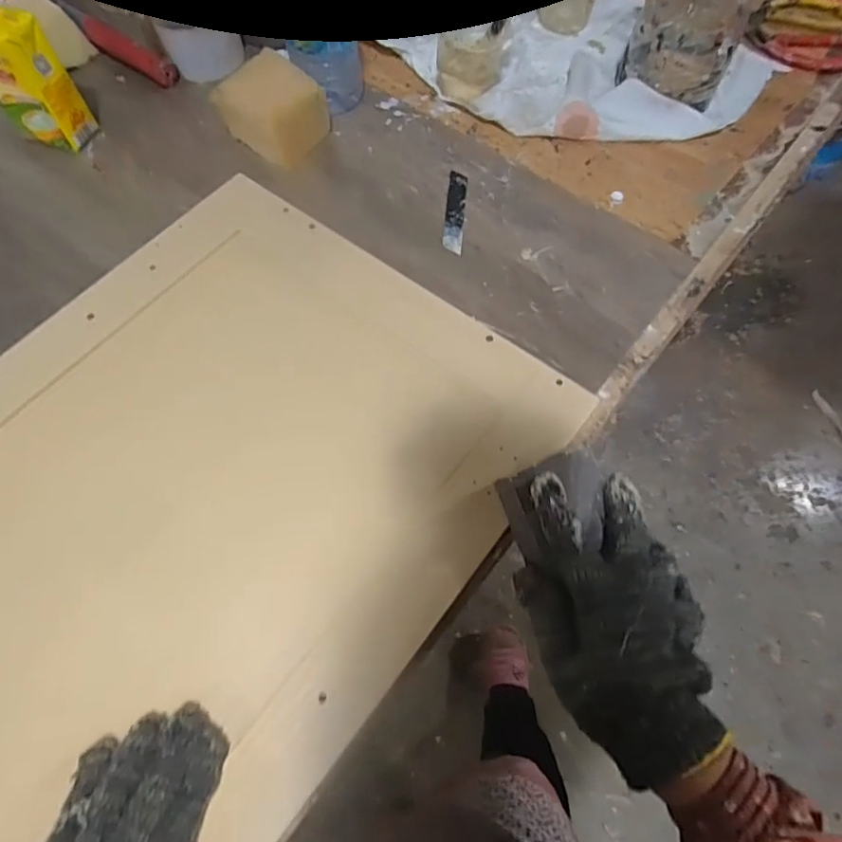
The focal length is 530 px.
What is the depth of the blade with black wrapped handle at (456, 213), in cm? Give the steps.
Edge pixels: (459, 172), (451, 253)
Real size: about 7.5 cm
Size in pixels = sqrt((459 - 451)^2 + (253 - 172)^2) = 81 px
Depth = focal length * real size / size in pixels = 530 * 7.5 / 81 = 49.1 cm
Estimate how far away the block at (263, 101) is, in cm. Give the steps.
Edge pixels: (234, 72), (315, 148)
Real size: about 10.5 cm
Size in pixels = sqrt((315 - 234)^2 + (148 - 72)^2) = 111 px
Depth = focal length * real size / size in pixels = 530 * 10.5 / 111 = 50.1 cm
